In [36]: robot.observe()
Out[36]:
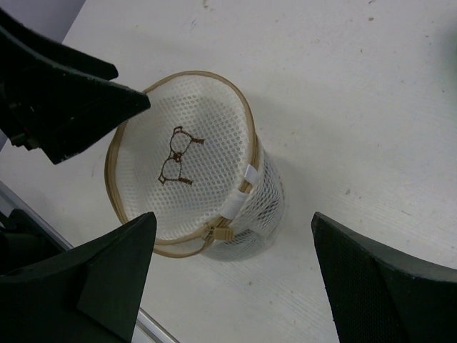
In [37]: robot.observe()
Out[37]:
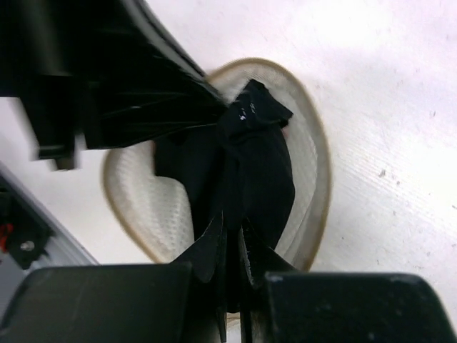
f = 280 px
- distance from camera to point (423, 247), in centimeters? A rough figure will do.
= 24
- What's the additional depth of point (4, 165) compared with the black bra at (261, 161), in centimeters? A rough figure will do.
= 27
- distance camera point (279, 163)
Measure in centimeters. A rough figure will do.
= 15
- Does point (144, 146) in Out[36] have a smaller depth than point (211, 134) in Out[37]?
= no
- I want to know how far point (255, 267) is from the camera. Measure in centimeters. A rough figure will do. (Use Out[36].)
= 35
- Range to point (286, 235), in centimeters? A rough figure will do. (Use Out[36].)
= 34
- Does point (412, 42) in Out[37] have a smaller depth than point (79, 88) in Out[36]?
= no
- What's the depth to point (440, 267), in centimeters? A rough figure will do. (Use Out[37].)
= 23
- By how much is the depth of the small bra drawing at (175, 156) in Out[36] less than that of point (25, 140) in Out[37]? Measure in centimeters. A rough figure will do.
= 16
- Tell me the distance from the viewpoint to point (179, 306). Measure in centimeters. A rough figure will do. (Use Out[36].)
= 37
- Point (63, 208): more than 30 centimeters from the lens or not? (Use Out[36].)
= yes
